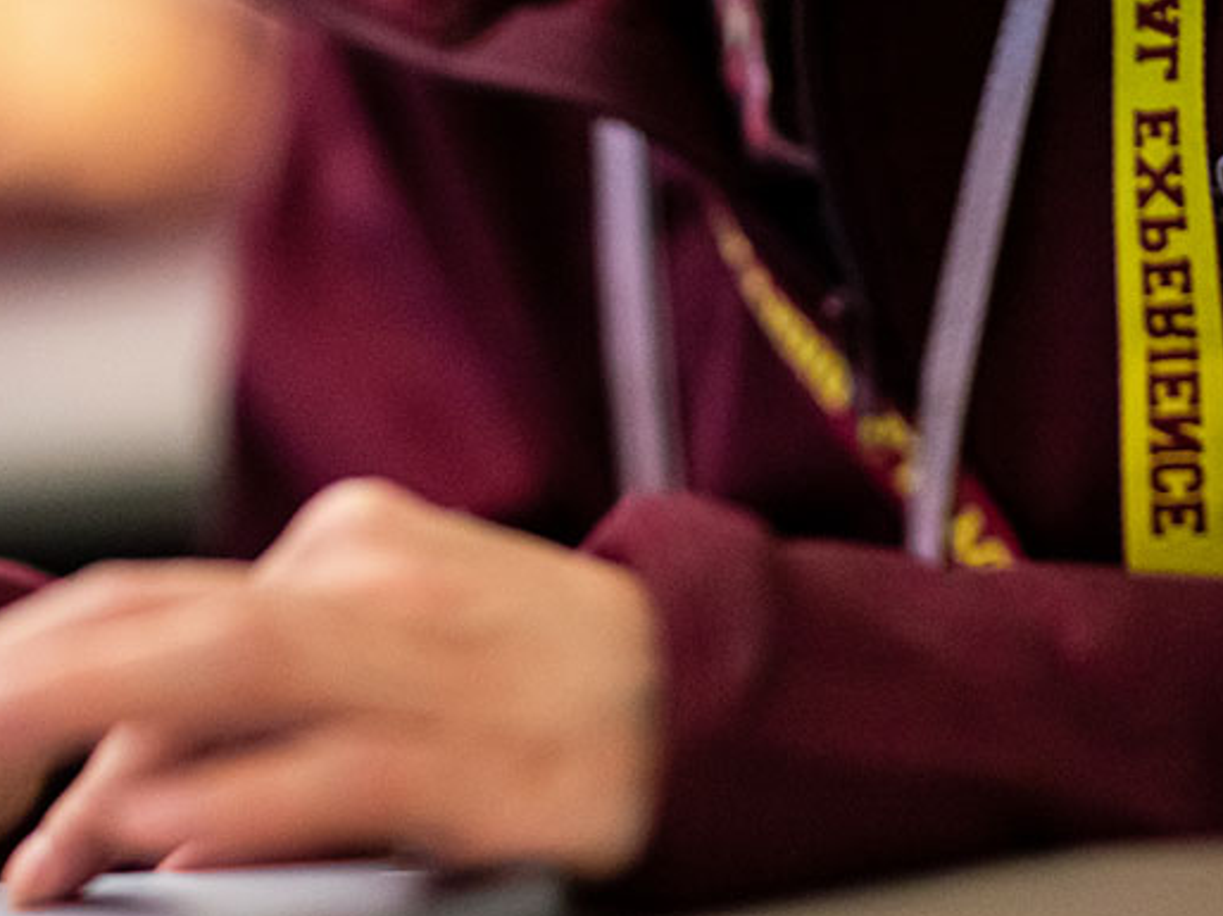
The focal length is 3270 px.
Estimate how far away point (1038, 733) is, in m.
0.561
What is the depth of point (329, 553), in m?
0.528
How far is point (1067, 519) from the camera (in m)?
0.694
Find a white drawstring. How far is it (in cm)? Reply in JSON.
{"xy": [636, 315], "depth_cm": 86.4}
